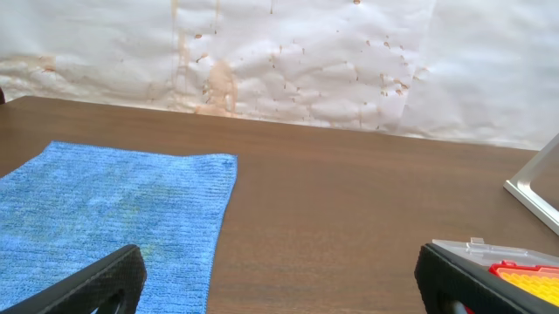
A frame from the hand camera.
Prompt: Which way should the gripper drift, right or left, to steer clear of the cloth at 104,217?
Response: Right

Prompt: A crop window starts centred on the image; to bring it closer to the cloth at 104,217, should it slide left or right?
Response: Left

